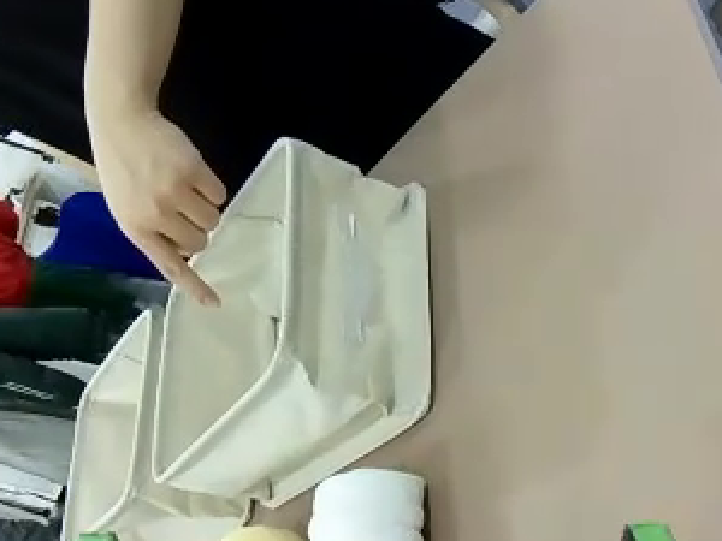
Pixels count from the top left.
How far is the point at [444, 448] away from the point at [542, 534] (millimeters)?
Looks like 127 mm.

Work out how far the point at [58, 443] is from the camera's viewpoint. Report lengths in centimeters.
Maybe 201.0 cm.

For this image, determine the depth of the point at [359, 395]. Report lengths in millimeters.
Approximately 623 mm.

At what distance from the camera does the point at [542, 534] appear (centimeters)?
It's 50.4 cm away.

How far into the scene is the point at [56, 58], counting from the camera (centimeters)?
Somewhere near 79.5 cm.

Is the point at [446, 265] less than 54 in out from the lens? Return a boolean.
true

